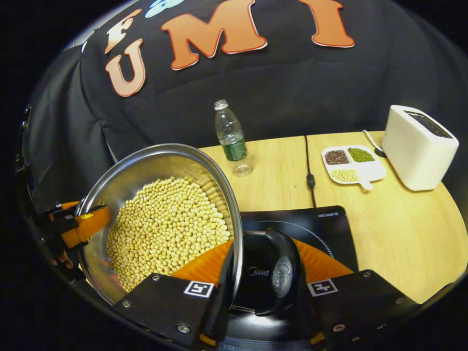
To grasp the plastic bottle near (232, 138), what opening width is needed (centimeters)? 6.4 cm
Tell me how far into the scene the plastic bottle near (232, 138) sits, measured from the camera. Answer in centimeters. 39.2 cm
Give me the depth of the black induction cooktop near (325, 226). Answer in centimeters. 23.6 cm
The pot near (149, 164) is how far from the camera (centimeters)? 20.7 cm
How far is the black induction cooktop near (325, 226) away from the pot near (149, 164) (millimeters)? 294 mm
